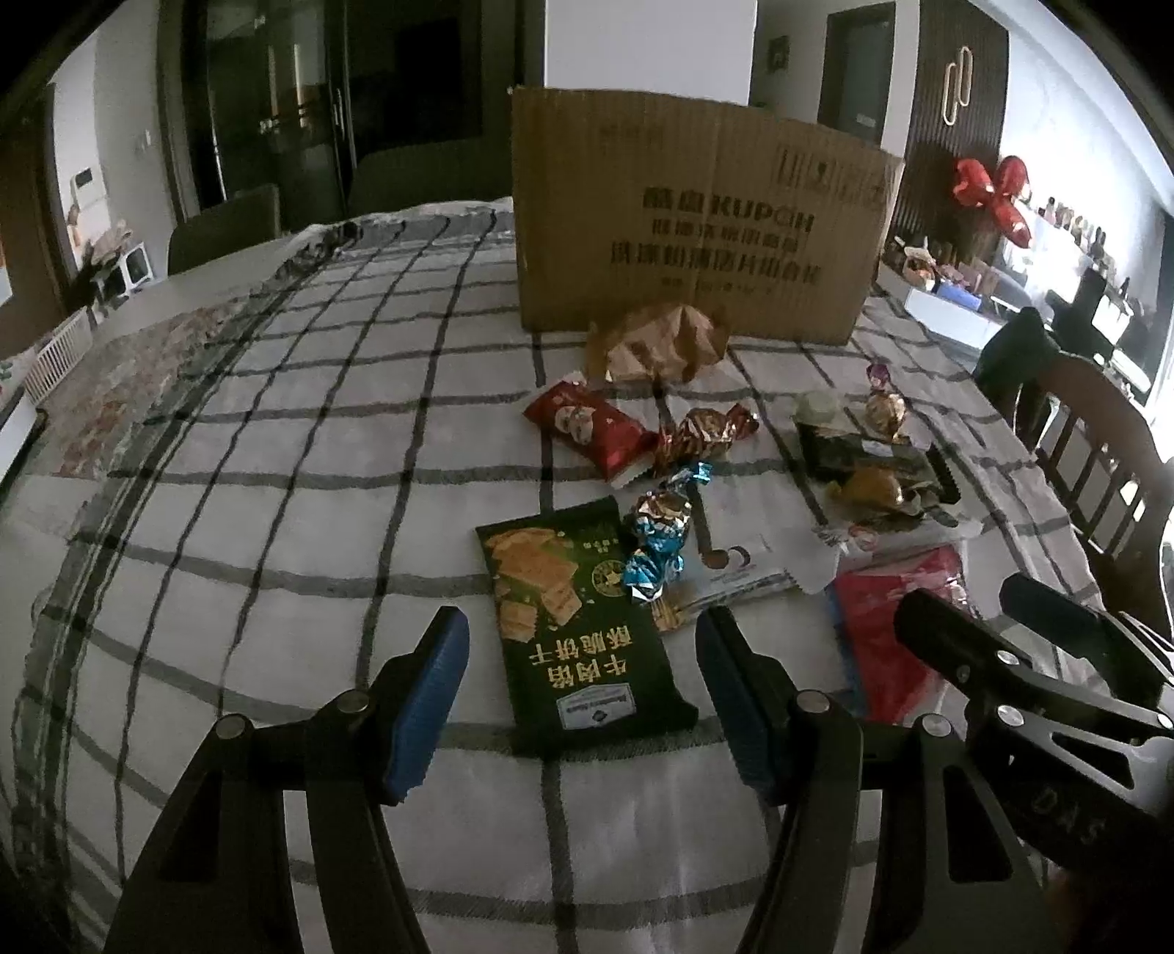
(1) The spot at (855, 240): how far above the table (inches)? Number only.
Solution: 3.2
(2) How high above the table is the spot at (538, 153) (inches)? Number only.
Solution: 4.3
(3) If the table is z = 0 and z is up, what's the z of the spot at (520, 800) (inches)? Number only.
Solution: 0.0
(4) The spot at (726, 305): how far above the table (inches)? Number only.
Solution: 0.9
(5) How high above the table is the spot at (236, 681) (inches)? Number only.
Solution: 0.0
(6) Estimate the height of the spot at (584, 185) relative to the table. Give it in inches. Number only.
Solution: 3.6
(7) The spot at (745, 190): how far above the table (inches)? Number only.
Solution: 3.8
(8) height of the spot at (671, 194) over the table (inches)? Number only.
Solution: 3.5
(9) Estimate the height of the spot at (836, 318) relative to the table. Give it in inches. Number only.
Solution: 0.9
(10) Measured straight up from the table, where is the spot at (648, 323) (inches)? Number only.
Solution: 1.1
